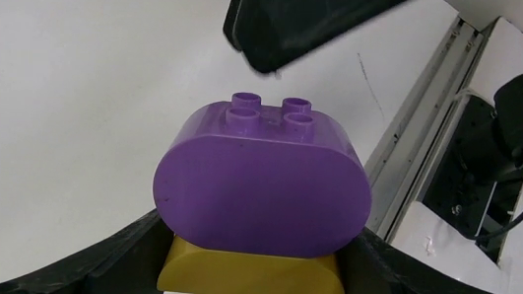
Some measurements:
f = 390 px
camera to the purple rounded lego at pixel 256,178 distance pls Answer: about 10.6 cm
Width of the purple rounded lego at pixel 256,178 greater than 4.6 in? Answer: no
